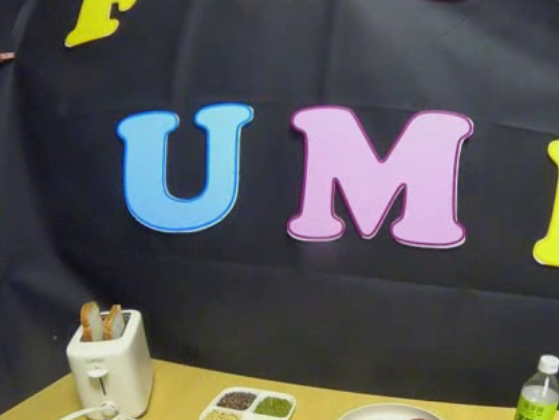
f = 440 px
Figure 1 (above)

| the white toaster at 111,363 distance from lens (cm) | 64.4 |
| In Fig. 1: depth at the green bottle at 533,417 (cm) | 46.9 |
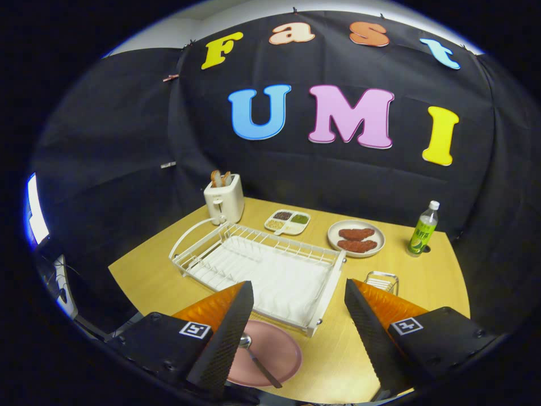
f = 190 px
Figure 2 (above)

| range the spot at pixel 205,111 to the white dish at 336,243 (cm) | 95.3 |
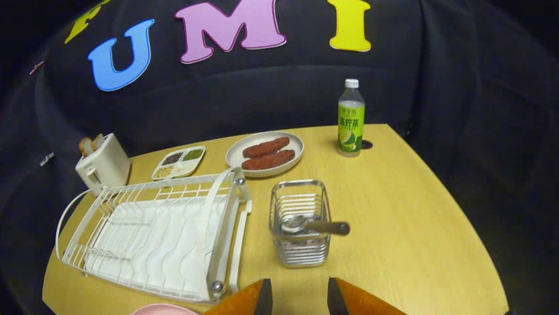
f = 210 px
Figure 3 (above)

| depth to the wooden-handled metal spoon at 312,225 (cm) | 20.6 |
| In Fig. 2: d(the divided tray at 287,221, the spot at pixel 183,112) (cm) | 90.5 |
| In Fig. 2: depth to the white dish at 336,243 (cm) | 55.2 |
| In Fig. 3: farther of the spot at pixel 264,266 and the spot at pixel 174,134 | spot at pixel 174,134 |
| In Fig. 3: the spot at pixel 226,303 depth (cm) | 9.0 |
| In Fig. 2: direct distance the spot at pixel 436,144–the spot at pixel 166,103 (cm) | 137.4 |
